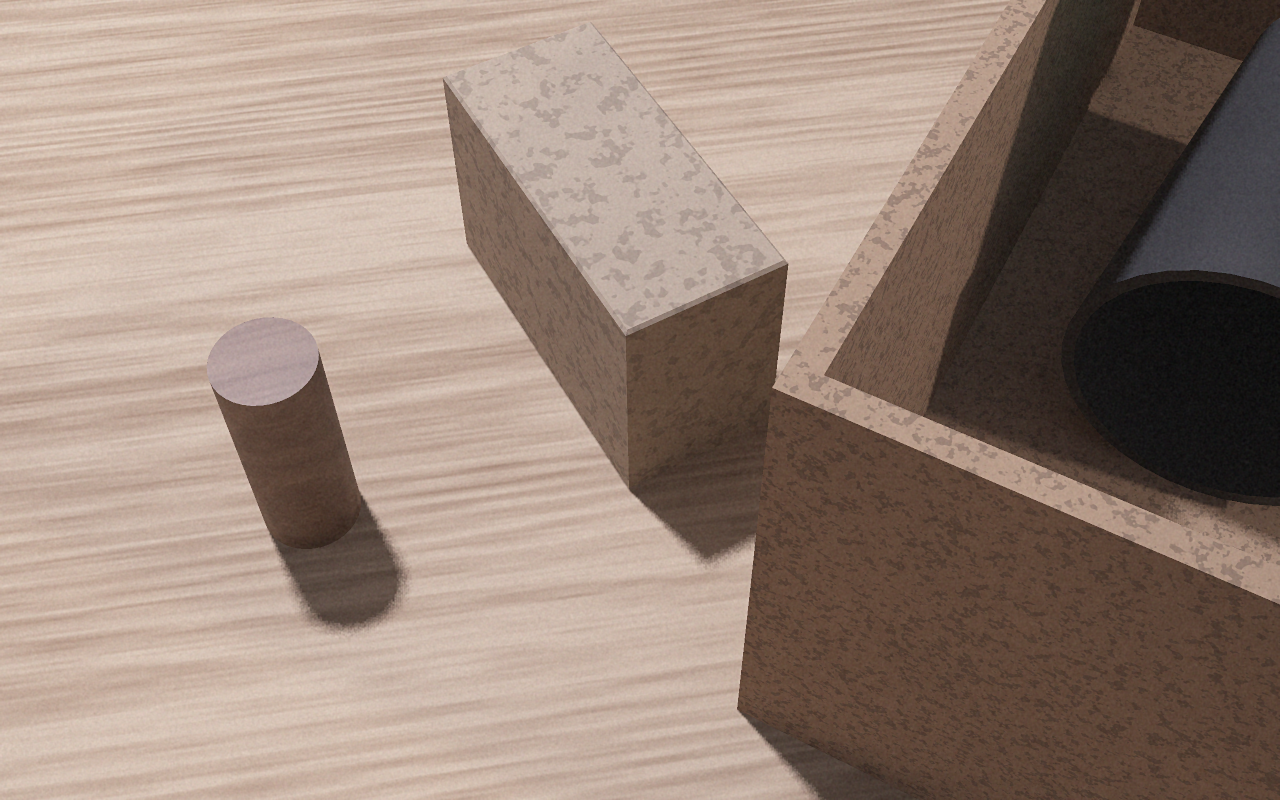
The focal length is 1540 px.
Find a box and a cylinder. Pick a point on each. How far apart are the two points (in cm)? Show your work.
Box: pixel (617, 250), depth: about 33.5 cm
Cylinder: pixel (286, 430), depth: about 32.4 cm
Difference across the image: about 8.0 cm
Depth difference = 33.5 - 32.4 = 1.1 cm
Straight-line distance = sqrt(difference across the image^2 + depth difference^2) = sqrt(8.0^2 + 1.1^2) = 8.1 cm
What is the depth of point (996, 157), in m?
0.32
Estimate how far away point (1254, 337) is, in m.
0.38
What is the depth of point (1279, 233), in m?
0.32
